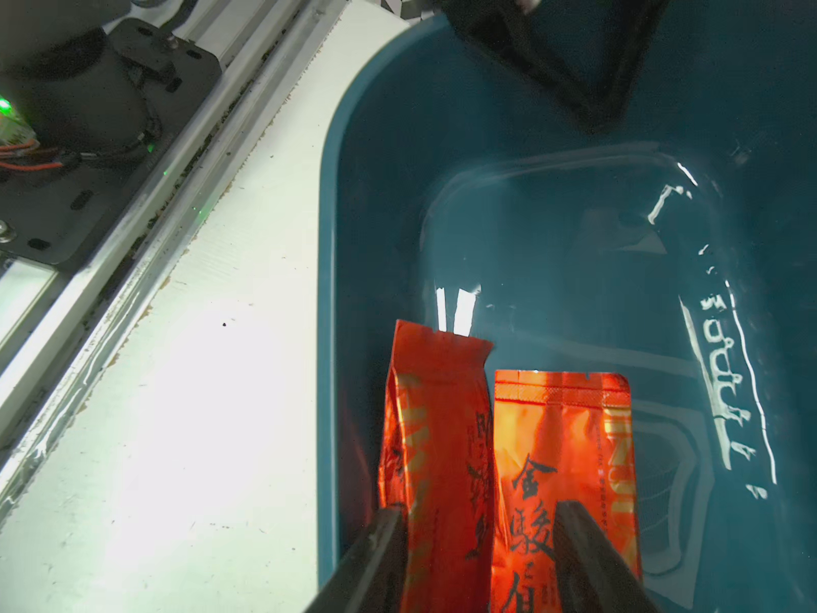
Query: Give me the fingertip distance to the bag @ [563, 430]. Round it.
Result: 4 centimetres.
